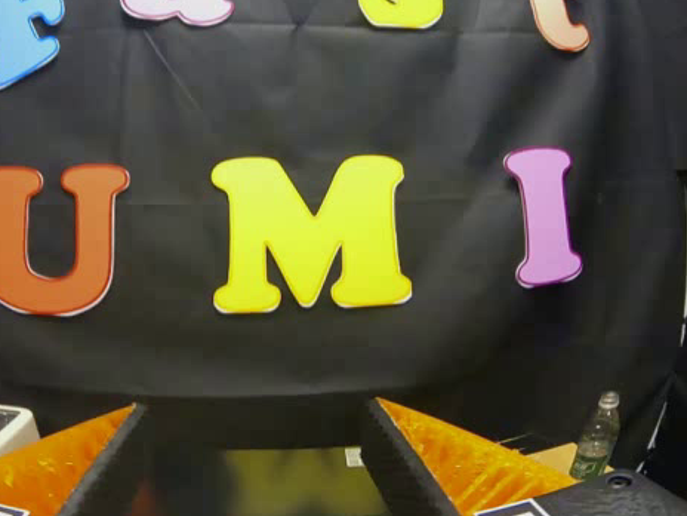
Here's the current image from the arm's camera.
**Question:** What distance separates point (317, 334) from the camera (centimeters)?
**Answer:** 72.6 cm

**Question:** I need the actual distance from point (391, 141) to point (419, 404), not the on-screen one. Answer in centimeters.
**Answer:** 50.5 cm

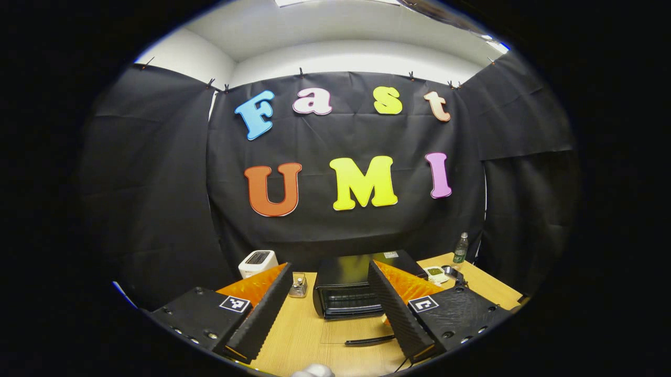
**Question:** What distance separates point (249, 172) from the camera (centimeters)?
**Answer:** 75.9 cm

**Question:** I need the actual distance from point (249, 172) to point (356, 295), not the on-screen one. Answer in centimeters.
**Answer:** 77.0 cm

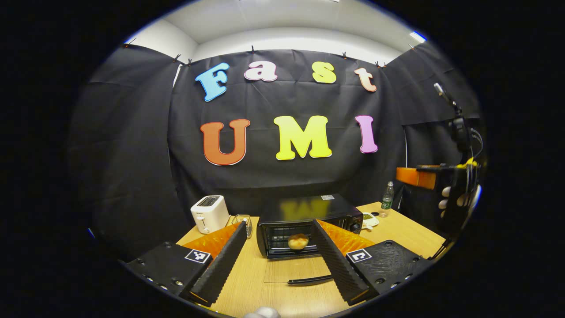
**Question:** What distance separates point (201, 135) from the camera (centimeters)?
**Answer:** 71.7 cm

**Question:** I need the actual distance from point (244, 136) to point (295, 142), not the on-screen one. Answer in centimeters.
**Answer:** 27.7 cm

